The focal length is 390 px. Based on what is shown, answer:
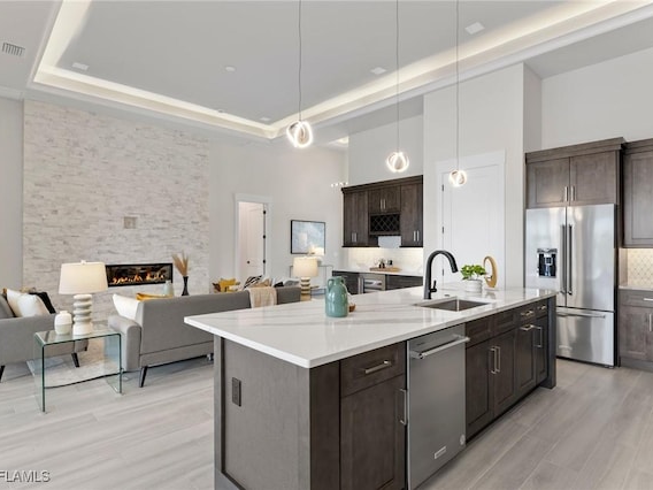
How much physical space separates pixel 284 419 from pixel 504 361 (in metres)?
1.90

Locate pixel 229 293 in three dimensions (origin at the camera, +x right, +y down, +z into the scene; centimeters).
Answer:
(-105, 53, 425)

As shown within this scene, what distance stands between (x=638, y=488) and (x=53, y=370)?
16.4 feet

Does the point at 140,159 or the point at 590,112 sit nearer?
the point at 590,112

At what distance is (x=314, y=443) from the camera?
1.58 metres

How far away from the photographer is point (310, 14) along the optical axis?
4.22 metres

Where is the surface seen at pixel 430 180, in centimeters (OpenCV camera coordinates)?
(161, -100, 589)

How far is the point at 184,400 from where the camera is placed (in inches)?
134

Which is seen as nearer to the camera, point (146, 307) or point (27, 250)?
point (146, 307)

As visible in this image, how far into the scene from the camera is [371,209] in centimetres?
766

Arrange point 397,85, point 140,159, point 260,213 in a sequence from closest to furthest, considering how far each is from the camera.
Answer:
point 397,85
point 140,159
point 260,213

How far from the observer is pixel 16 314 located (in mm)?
4269

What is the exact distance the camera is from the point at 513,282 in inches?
196

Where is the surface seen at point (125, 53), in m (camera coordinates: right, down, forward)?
(-2.65, -2.53, 5.19)

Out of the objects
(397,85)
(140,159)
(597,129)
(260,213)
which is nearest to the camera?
(597,129)

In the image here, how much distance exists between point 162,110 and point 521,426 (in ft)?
23.7

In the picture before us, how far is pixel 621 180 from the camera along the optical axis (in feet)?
14.0

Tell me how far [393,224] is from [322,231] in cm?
314

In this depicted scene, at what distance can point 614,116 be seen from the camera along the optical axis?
4.68m

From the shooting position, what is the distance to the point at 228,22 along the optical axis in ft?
14.5

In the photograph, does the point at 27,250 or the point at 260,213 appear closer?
the point at 27,250

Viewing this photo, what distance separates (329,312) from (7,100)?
686 centimetres

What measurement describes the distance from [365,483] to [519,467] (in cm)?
117
